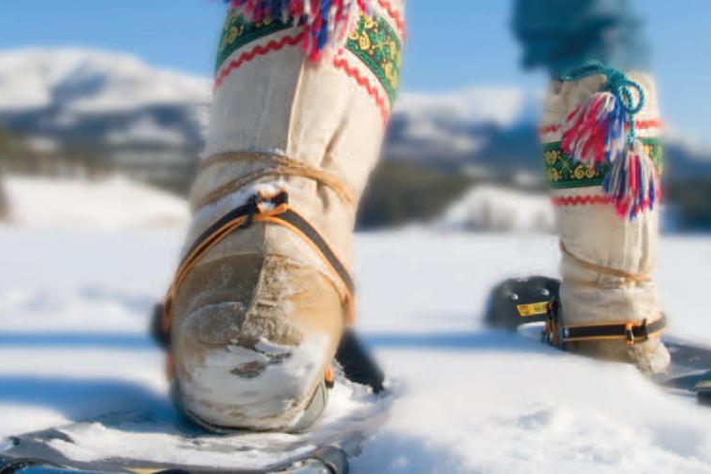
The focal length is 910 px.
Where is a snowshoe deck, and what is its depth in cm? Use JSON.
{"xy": [684, 357], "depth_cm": 120.2}
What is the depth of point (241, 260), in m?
0.776
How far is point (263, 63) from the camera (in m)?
0.838
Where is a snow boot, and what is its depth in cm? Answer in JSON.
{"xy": [606, 210], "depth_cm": 113.2}
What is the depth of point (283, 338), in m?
0.744
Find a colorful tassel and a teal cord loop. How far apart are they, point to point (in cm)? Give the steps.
Colorful tassel: at (612, 142), depth ≈ 108.3 cm
Teal cord loop: at (611, 83), depth ≈ 109.7 cm
Gap across the image ≈ 7.1 cm
Depth gap = 109.7 - 108.3 = 1.4 cm
Straight-line distance = √(gap across the image² + depth gap²) = √(7.1² + 1.4²) = 7.2 cm
